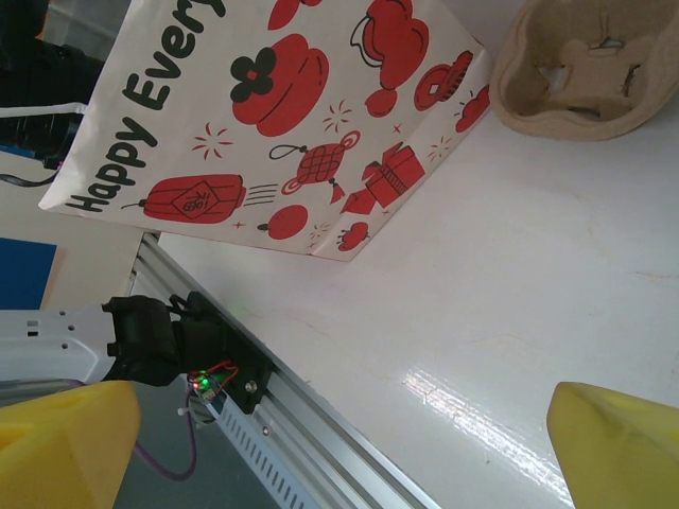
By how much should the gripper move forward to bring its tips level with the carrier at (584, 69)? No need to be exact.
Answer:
roughly 25 cm
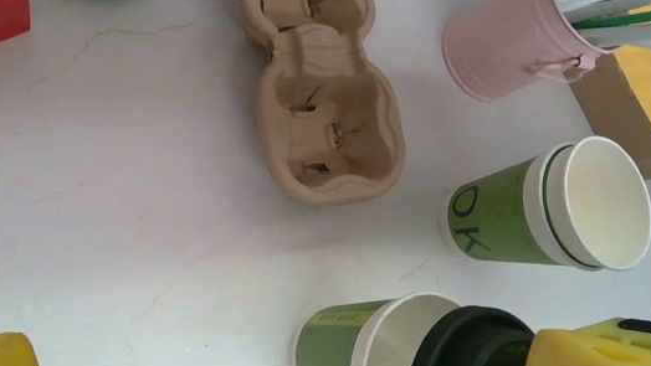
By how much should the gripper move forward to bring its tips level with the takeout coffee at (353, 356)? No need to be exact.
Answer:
roughly 12 cm
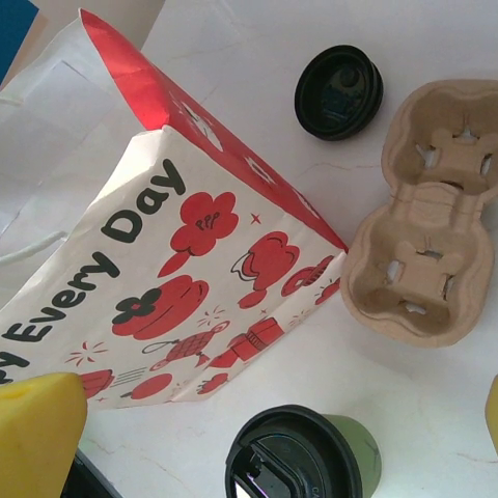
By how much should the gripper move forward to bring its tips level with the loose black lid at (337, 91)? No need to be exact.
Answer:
roughly 38 cm
